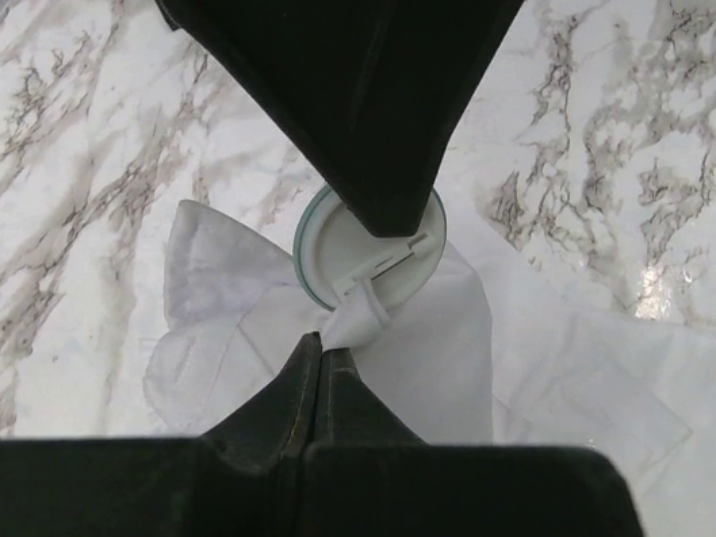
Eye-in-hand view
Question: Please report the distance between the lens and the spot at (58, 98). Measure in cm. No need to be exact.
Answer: 44 cm.

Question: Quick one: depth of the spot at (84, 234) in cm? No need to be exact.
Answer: 39 cm.

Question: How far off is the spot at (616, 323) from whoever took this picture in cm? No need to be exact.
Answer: 31 cm.

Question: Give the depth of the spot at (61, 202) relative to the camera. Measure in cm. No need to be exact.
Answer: 40 cm.

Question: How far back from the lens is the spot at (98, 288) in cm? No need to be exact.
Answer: 37 cm.

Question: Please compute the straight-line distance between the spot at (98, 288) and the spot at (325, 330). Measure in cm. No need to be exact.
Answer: 28 cm.

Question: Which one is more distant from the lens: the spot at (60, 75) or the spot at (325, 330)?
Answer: The spot at (60, 75).

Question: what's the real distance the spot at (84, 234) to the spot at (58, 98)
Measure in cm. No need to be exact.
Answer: 14 cm.

